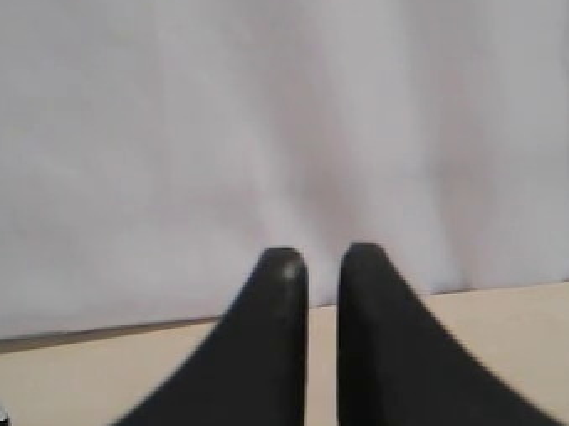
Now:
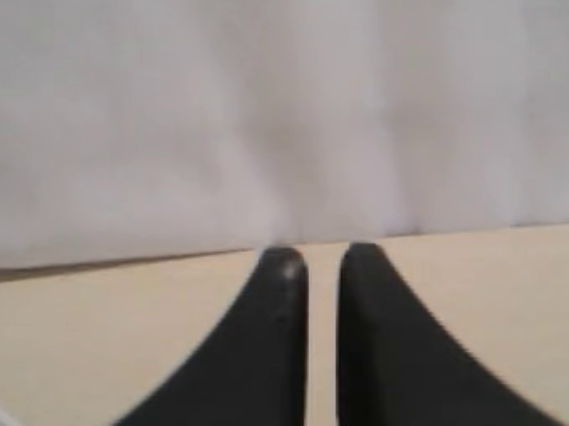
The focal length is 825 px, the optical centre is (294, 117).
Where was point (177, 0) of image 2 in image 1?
[220, 65]
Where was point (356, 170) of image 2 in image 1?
[402, 226]
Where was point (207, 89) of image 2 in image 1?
[251, 150]
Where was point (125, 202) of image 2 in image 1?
[173, 263]
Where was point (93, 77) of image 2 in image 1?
[140, 142]
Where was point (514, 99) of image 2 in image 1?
[558, 151]
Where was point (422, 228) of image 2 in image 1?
[471, 284]
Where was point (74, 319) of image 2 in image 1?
[126, 383]
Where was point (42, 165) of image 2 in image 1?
[93, 228]
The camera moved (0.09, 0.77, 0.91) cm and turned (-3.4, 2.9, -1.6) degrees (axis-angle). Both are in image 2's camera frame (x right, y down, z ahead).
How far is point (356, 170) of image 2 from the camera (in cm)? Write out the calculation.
Match in image 1: (402, 226)
Lens distortion: small
Corrected for the turn = (402, 226) rotated by (3.4, -2.9, 1.6) degrees = (357, 178)
Parallax in y = 178 - 170 = 8 px, too small to triangulate
Estimated depth ≈ 70.2 cm
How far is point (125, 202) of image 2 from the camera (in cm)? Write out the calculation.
Match in image 1: (173, 263)
Lens distortion: small
Corrected for the turn = (173, 263) rotated by (3.4, -2.9, 1.6) degrees = (128, 210)
Parallax in y = 210 - 202 = 8 px, too small to triangulate
Estimated depth ≈ 70.7 cm
